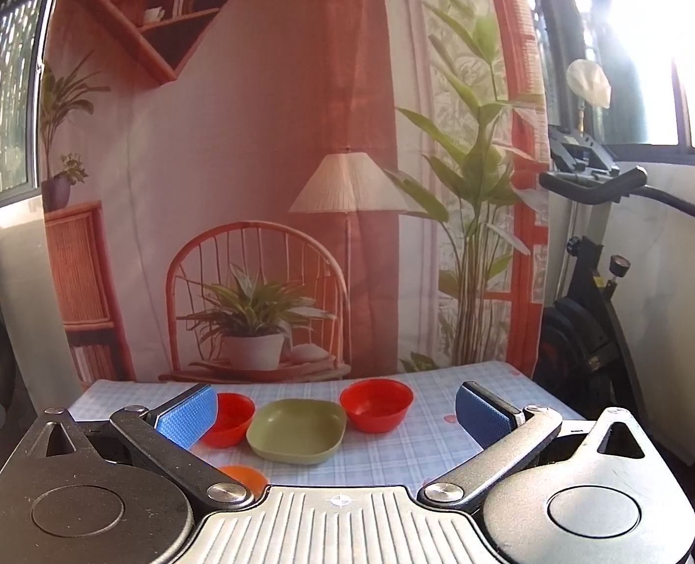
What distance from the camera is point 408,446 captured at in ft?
1.71

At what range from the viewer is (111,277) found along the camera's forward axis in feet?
2.42

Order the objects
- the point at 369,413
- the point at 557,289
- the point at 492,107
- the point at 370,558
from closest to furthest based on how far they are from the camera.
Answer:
the point at 370,558, the point at 369,413, the point at 492,107, the point at 557,289

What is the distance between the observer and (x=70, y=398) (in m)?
1.20

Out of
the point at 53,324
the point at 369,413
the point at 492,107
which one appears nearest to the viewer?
the point at 369,413

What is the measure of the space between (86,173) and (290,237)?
0.52m

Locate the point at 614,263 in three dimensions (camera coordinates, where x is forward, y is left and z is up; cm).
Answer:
(70.0, -62.9, 5.1)

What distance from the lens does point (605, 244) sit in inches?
30.32

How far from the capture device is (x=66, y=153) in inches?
25.50

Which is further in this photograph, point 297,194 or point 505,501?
point 297,194

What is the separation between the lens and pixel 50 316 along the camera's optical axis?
110.1 cm

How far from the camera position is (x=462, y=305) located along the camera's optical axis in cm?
84.5

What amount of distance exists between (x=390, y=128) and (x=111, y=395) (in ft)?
2.72

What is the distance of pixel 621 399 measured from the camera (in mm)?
661

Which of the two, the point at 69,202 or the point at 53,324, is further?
the point at 53,324

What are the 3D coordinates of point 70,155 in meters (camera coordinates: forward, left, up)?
(0.651, 0.649, 0.310)

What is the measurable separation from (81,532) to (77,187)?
2.974ft

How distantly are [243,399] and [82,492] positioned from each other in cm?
57.1

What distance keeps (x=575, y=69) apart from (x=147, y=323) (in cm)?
159.5

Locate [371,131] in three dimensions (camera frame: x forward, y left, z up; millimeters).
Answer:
(722, -52, 313)

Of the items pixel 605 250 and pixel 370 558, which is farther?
pixel 605 250

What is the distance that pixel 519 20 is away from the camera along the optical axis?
673 millimetres

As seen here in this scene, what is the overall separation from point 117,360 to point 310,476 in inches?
24.49
